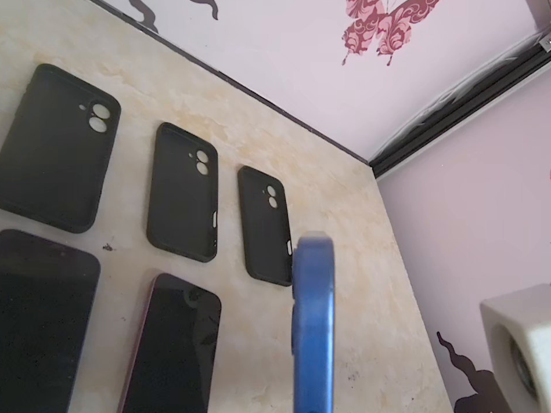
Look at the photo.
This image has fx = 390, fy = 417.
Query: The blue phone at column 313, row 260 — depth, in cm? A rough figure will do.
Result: 8 centimeters
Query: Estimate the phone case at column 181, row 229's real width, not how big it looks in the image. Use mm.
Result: 76 millimeters
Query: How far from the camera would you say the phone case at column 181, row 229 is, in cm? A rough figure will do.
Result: 39 centimeters
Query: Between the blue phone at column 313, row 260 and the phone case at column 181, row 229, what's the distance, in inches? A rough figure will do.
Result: 14 inches
